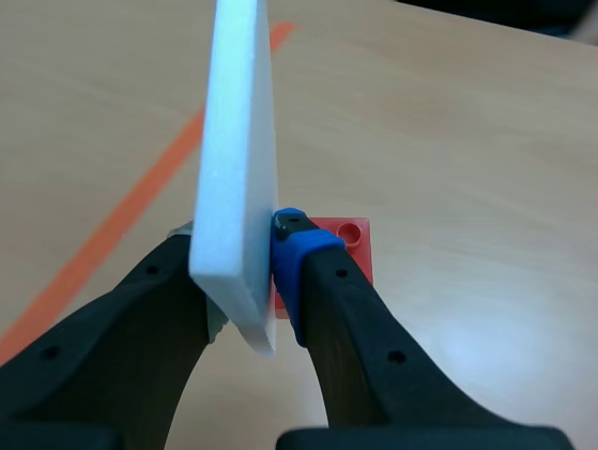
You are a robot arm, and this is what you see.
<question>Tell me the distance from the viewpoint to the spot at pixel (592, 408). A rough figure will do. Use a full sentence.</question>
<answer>The spot at pixel (592, 408) lies at roughly 233mm from the camera.</answer>
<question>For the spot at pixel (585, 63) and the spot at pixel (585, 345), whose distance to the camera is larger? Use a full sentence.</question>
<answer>Comparing the spot at pixel (585, 345) and the spot at pixel (585, 63), the more distant object is the spot at pixel (585, 63).</answer>
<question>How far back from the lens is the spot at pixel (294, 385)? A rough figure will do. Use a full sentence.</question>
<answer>The range from the camera to the spot at pixel (294, 385) is 235mm.</answer>
